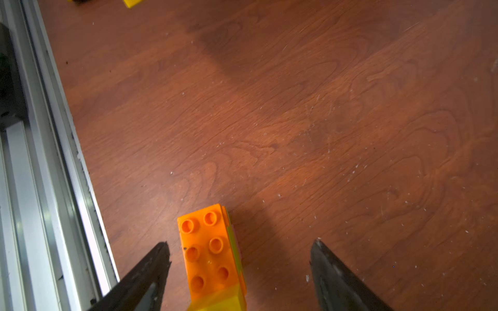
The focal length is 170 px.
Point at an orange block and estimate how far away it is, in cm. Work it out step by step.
Pixel: (208, 253)
Endpoints: (184, 256), (231, 247)
Size in the image = sqrt((231 - 184)**2 + (256 - 247)**2) = 48 px
Real size ~ 3.0 cm
Depth = focal length * real size / size in the image = 170 * 3.0 / 48 = 10.6 cm
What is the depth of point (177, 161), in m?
0.198
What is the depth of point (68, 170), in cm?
21.0
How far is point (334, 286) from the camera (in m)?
0.071
